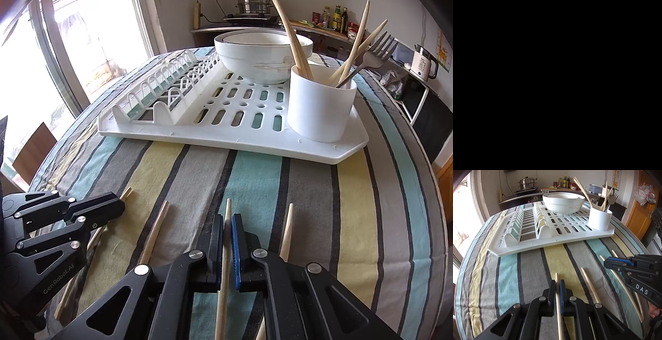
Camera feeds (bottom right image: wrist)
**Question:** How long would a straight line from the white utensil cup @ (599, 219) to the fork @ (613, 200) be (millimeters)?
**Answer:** I get 117 mm.

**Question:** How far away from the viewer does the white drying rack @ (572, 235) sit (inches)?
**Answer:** I'd say 7.5 in.

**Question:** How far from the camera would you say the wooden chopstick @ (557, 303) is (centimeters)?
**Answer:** Roughly 10.5 cm.

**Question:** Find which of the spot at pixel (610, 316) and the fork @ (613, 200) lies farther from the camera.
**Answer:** The fork @ (613, 200) is further.

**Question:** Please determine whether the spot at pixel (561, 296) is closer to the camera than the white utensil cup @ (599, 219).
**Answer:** Yes.

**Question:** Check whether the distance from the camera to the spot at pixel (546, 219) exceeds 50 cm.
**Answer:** No.

